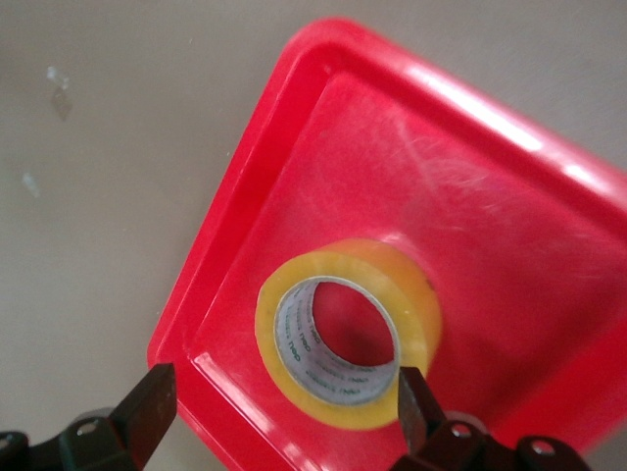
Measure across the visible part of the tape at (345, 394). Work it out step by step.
Actual size: about 12.1 cm
Edge pixels: (294, 404), (397, 250)
Apparent size = sqrt((397 - 294)^2 + (404 - 250)^2) = 185 px
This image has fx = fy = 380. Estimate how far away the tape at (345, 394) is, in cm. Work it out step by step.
Distance = focal length * actual size / apparent size = 380 * 12.1 / 185 = 24.9 cm
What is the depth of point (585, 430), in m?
0.19
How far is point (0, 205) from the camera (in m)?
0.47
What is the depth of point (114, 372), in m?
0.41
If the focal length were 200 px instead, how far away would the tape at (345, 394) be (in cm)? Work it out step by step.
Distance = focal length * actual size / apparent size = 200 * 12.1 / 185 = 13.1 cm
